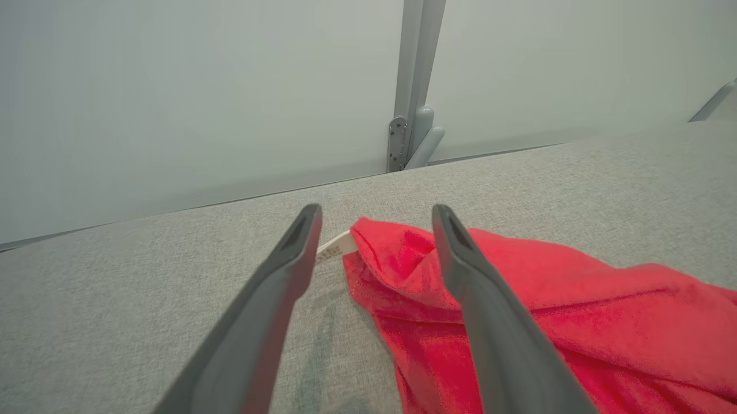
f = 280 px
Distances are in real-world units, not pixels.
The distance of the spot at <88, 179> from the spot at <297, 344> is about 559 mm.
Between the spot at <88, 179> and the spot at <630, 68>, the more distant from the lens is the spot at <630, 68>.
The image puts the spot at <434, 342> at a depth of 168 mm.
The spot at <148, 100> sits 409 mm from the camera.
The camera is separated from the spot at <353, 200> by 277 mm.
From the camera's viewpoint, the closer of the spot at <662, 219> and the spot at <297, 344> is the spot at <297, 344>.
